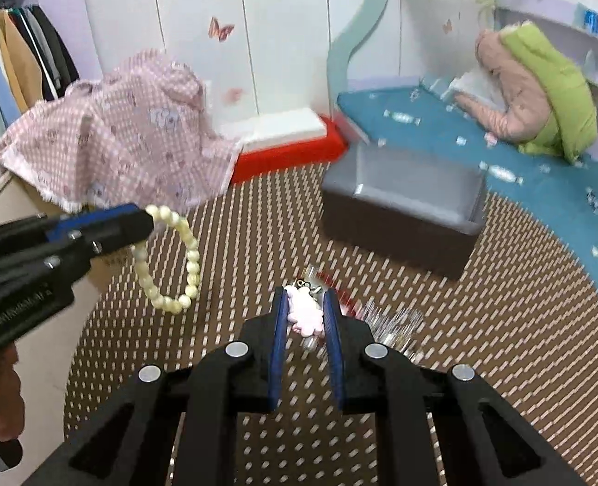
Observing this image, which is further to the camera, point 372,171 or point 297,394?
point 372,171

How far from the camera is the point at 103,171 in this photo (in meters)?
0.628

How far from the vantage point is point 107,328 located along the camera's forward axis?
237 mm

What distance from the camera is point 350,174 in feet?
0.867

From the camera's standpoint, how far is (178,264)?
291 mm

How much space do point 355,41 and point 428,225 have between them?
4.505 ft

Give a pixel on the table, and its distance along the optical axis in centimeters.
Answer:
[536,340], 17.7 centimeters

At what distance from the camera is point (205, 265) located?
28.7 cm

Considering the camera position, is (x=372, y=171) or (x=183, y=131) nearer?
(x=372, y=171)

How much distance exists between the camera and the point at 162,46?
0.994 m

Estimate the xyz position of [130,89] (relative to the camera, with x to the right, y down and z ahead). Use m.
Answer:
(-0.538, -0.472, 0.688)

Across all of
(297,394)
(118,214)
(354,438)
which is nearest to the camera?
(118,214)

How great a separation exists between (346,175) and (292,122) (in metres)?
1.106

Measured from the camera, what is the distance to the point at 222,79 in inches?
47.07

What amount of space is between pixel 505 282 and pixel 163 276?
351 millimetres

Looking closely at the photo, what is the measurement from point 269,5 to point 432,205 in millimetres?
1274

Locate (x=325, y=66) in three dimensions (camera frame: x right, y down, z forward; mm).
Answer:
(133, -888, 1242)

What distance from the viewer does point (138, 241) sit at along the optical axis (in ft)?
0.448
